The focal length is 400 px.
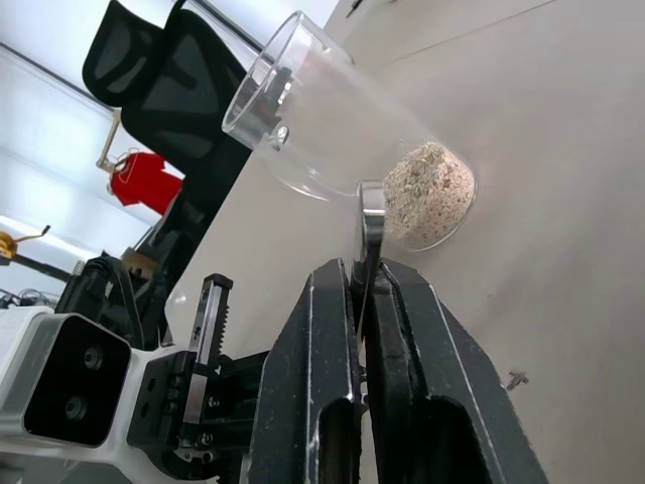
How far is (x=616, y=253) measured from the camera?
0.14 m

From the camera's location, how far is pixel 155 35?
95.2cm

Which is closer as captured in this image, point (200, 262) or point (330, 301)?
point (330, 301)

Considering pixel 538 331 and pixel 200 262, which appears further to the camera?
pixel 200 262

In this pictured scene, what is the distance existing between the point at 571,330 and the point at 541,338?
0.01 m

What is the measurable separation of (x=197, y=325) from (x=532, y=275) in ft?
0.49

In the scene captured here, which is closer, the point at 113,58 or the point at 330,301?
the point at 330,301

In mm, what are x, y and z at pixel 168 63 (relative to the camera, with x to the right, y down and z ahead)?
(-379, -444, 994)

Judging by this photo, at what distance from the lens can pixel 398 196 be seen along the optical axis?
0.20 metres

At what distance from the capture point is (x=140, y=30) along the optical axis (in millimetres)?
941

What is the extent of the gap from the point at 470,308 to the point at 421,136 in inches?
3.48

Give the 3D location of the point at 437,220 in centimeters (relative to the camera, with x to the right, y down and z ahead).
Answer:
(6.2, -1.0, 20.9)

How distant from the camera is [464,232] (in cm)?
20.9

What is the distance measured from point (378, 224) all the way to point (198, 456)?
0.16 m

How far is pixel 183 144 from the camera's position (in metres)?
1.12

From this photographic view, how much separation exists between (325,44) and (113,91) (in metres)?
1.04

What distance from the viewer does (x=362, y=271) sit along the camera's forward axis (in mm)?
73

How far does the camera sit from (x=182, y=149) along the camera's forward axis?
1.13 meters

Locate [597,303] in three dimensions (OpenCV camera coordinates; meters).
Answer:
(0.099, 0.023, 0.140)

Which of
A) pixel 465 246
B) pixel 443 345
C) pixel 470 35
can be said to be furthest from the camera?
pixel 470 35

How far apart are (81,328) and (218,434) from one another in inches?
2.77

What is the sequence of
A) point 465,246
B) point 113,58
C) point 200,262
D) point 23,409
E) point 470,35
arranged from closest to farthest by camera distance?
point 23,409 < point 465,246 < point 470,35 < point 200,262 < point 113,58

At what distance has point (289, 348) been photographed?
0.212ft
